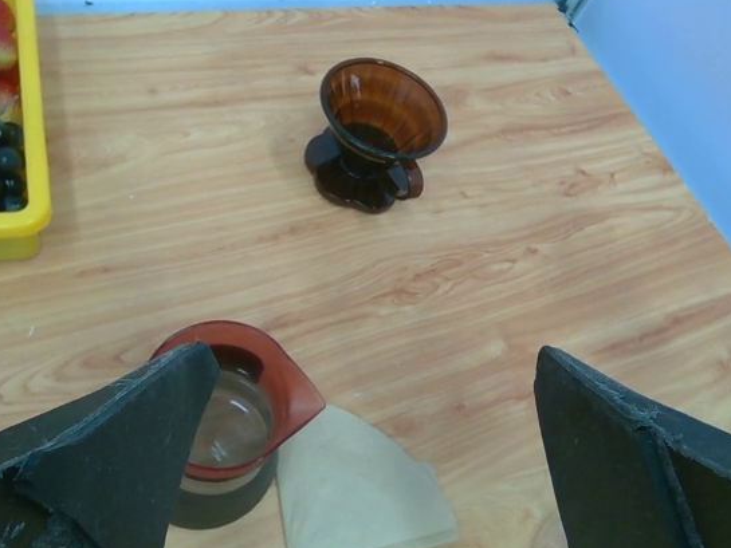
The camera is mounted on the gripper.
[INFO] the spot at [61, 193] vs the dark brown dripper at [377, 125] closest: the spot at [61, 193]
[INFO] depth reading for the spot at [47, 438]: 8cm
[INFO] the spot at [121, 430] range from camera: 10cm
[INFO] depth at the spot at [226, 70]: 54cm
[INFO] proximity winner the spot at [635, 485] vs the spot at [161, 377]: the spot at [635, 485]
